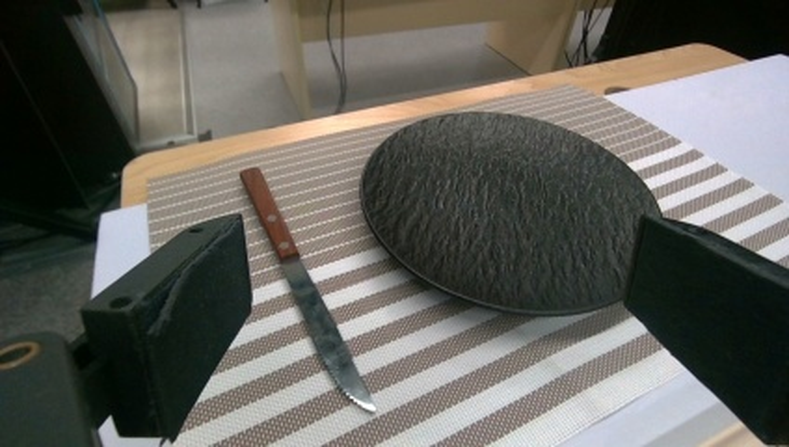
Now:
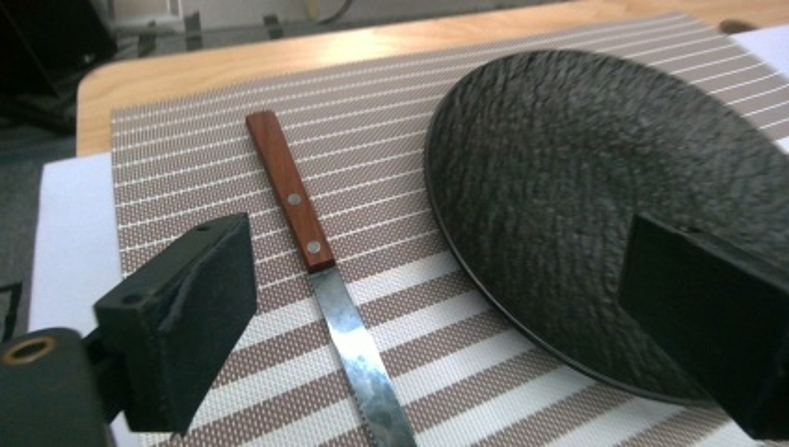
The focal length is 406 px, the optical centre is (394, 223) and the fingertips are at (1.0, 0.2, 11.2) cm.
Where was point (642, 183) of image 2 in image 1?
[527, 193]
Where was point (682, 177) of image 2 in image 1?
[556, 188]
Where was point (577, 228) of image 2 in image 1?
[475, 223]
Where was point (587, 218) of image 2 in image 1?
[482, 217]
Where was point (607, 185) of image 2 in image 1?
[500, 196]
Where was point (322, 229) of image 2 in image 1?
[292, 237]
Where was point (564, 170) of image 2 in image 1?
[467, 189]
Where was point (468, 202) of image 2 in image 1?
[392, 210]
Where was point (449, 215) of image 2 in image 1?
[376, 216]
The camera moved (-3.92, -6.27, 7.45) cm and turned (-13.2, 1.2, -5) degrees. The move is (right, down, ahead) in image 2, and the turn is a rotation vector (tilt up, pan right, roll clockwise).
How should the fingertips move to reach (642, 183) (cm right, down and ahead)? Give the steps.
In image 1: (527, 193)
Lens distortion: small
With the camera's turn undone = (527, 193) rotated by (13.2, -1.2, 5) degrees = (529, 108)
Shift in x = 529 - 642 = -113 px
Pixels from centre = 529 - 394 = 135 px
Depth = (focal length · move right - pixels from centre · move ahead) / shift = (406 · (-3.92) - 135 · 7.45) / (-113) = (-1591.52 - 1005.75) / (-113) = -2597.27 / (-113) = 23.0 cm
Right of the camera ≈ 14.2 cm
Down from the camera ≈ -2.3 cm
Offset = (right, down, depth) - fingertips = (14.2, -2.3, 23.0) - (1.0, 0.2, 11.2) = (13.2, -2.5, 11.8) cm
Is that point where the fingertips would close? no
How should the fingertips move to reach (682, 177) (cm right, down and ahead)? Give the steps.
In image 1: (556, 188)
Lens distortion: small
With the camera's turn undone = (556, 188) rotated by (13.2, -1.2, 5) degrees = (560, 106)
Shift in x = 560 - 682 = -122 px
Pixels from centre = 560 - 394 = 166 px
Depth = (focal length · move right - pixels from centre · move ahead) / shift = (406 · (-3.92) - 166 · 7.45) / (-122) = (-1591.52 - 1236.7) / (-122) = -2828.22 / (-122) = 23.2 cm
Right of the camera ≈ 16.6 cm
Down from the camera ≈ -2.7 cm
Offset = (right, down, depth) - fingertips = (16.6, -2.7, 23.2) - (1.0, 0.2, 11.2) = (15.6, -2.9, 12.0) cm
Is that point where the fingertips would close? no
